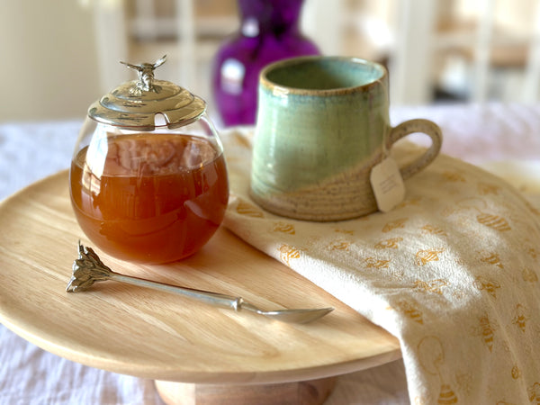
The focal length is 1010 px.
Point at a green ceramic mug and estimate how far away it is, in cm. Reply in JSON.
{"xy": [326, 137], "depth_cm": 64.3}
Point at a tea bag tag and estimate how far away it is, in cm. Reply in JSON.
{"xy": [387, 184], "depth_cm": 66.7}
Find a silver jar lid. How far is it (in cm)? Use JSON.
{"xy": [147, 102], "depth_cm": 58.3}
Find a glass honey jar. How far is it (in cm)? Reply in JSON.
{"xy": [148, 172], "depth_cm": 60.1}
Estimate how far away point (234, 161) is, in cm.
76.0
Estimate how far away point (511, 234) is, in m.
0.635
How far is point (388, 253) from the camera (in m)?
0.616
